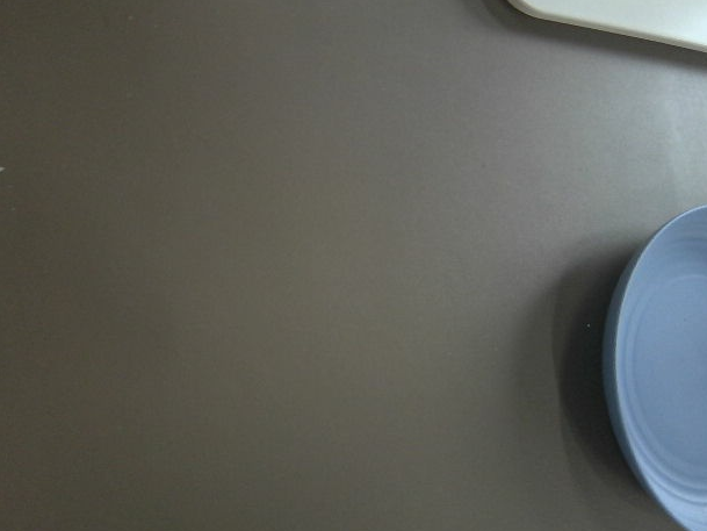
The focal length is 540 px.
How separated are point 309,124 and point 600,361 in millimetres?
237

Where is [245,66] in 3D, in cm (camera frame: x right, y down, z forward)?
(-5.7, -10.5, 28.7)

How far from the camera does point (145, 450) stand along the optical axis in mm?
248

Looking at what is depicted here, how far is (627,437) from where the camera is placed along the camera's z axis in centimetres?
31.1

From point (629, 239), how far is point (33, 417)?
36.6cm

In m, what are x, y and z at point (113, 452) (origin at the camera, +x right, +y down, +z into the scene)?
(-0.109, 0.085, 0.243)

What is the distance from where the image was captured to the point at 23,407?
0.233 metres

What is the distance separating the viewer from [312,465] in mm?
275

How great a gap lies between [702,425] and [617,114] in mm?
223

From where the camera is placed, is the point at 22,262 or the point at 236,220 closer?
the point at 22,262

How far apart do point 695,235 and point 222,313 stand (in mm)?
323

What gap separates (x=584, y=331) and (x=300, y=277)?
0.191m

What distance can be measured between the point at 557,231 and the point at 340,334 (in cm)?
16.2

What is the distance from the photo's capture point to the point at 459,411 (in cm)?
30.8

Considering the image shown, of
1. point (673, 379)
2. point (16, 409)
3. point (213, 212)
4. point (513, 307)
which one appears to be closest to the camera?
point (16, 409)

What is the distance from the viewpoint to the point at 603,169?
370mm

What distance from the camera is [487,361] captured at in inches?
12.55

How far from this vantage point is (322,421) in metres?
0.279

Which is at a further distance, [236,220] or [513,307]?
[513,307]

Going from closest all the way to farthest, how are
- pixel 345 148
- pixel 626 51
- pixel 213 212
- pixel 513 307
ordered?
1. pixel 213 212
2. pixel 345 148
3. pixel 513 307
4. pixel 626 51

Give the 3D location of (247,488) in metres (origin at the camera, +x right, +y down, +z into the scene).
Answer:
(-0.052, 0.109, 0.262)

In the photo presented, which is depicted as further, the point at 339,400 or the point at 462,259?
the point at 462,259

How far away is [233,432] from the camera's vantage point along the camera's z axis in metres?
0.263
